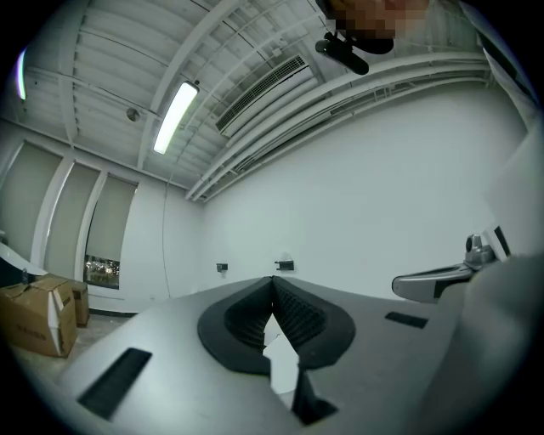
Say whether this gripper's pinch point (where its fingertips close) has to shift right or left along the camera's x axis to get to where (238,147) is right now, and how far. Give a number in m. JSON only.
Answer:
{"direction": "left", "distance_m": 0.436}

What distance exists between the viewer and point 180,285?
6.761 ft

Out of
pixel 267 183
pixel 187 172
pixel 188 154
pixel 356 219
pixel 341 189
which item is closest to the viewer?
pixel 356 219

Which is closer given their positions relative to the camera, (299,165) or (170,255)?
(299,165)

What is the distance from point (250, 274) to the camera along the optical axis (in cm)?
153.1

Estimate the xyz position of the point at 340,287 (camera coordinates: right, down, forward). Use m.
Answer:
(0.570, 0.594, 0.896)

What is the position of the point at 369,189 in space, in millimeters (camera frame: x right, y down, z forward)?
(857, -230, 945)

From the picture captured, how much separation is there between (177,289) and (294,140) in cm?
328.3

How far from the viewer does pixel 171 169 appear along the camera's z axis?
2208 mm

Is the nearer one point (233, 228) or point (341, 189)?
point (341, 189)

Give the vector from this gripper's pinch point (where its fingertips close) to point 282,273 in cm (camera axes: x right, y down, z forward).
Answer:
(11.4, 54.9, 115.4)

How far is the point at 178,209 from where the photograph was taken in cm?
248.0

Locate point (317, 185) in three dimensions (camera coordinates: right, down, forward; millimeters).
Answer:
(484, -311, 1272)

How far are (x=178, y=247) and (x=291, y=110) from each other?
9.832 ft

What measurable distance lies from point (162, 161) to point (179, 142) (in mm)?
711

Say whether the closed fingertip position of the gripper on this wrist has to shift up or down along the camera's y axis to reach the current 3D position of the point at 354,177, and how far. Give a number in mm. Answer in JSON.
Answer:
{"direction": "up", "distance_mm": 403}

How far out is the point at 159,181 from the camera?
7.377 feet

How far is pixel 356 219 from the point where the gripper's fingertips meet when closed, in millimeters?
1111

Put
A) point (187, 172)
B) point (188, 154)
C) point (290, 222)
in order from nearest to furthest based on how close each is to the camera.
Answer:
point (290, 222), point (188, 154), point (187, 172)

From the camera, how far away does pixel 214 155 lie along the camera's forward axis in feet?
6.806

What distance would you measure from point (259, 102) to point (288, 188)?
104.6cm

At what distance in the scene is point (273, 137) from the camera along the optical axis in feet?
4.723

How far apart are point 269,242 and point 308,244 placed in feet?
1.577

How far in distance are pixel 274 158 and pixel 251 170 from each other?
41.0 centimetres

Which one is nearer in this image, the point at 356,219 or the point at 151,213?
the point at 356,219

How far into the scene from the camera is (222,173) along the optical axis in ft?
6.630

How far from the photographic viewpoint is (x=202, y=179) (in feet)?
6.961
